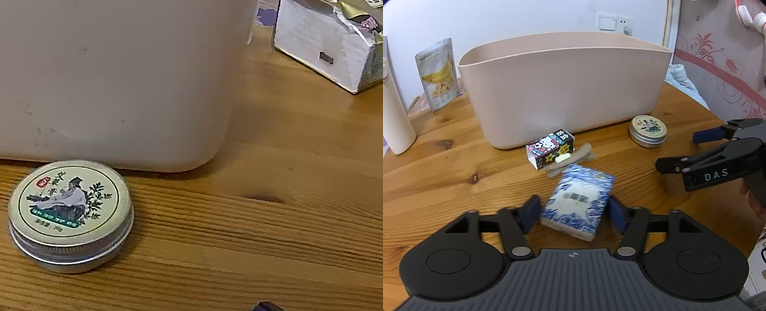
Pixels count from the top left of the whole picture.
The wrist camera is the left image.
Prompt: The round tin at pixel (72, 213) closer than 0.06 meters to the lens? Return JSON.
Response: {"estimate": false}

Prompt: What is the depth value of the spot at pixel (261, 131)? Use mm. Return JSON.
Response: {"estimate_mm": 266}

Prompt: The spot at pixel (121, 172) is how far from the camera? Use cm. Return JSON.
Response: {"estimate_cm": 21.4}

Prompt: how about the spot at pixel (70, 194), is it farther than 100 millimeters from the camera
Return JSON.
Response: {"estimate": true}

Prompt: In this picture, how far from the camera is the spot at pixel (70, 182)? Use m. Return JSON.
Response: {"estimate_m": 0.174}

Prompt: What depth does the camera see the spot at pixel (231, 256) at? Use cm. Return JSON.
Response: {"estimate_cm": 18.0}

